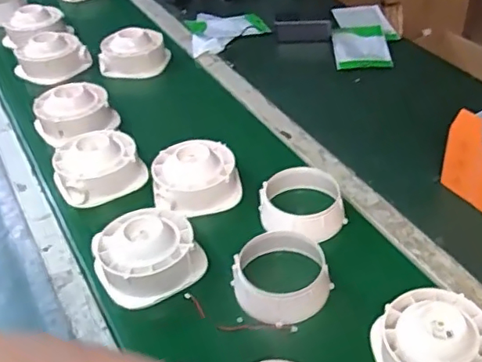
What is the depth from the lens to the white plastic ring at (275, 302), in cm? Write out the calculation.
Opposite edges: (232, 284), (333, 284)
Real size parallel to the image plane ≈ 13.6 cm
Size in the image = 333 - 232 = 101 px
Focal length ≈ 560 px
Distance from the camera = focal length * real size / size in the image = 560 * 13.6 / 101 = 75.4 cm
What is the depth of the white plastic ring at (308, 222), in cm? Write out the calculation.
Opposite edges: (259, 207), (344, 207)
Real size parallel to the image plane ≈ 13.0 cm
Size in the image = 344 - 259 = 85 px
Distance from the camera = focal length * real size / size in the image = 560 * 13.0 / 85 = 85.6 cm
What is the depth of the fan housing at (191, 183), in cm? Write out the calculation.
Opposite edges: (151, 178), (239, 178)
Real size parallel to the image plane ≈ 14.2 cm
Size in the image = 239 - 151 = 88 px
Distance from the camera = focal length * real size / size in the image = 560 * 14.2 / 88 = 90.4 cm
